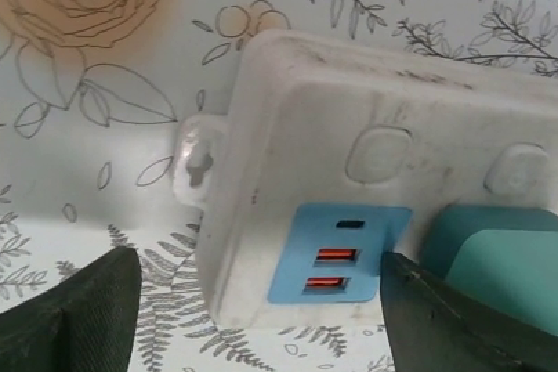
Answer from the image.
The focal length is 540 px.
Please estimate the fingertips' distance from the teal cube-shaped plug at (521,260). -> About 2.6 inches.
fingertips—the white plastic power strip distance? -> About 1.9 inches.
